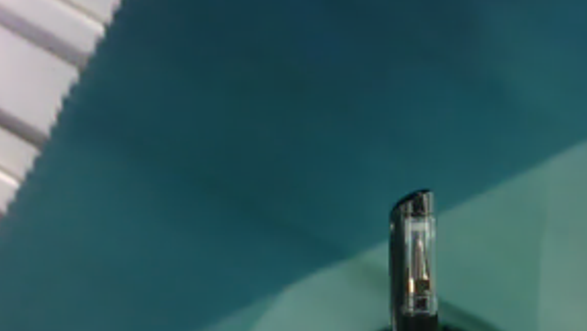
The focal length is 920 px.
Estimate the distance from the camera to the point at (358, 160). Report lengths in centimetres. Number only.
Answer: 41.3
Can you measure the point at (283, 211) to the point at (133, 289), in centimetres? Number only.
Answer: 7.6
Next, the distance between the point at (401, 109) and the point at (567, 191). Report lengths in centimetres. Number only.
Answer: 8.3
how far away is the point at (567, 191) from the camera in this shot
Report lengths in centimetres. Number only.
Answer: 40.0
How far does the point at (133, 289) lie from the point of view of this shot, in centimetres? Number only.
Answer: 42.9
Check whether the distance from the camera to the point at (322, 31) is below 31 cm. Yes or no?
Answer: no
